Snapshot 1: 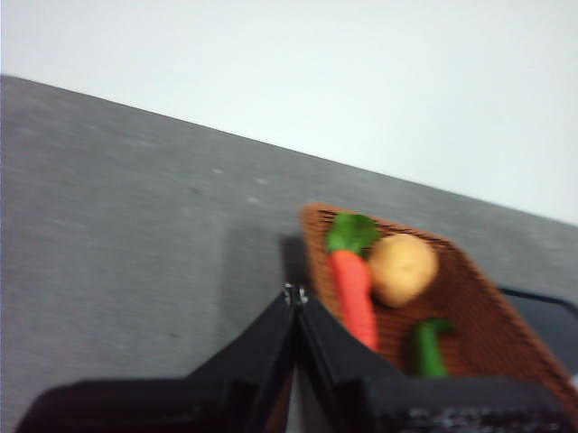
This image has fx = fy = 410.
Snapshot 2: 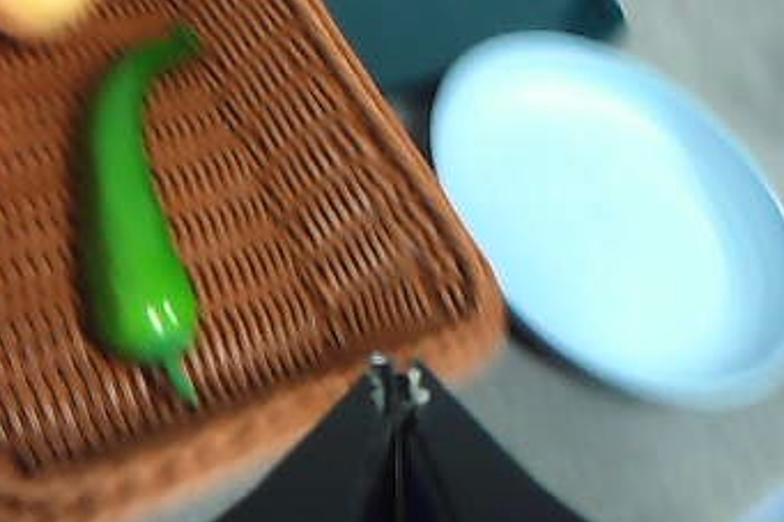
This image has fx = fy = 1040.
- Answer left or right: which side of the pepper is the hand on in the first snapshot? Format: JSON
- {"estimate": "left"}
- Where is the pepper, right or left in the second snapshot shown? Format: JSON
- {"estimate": "left"}
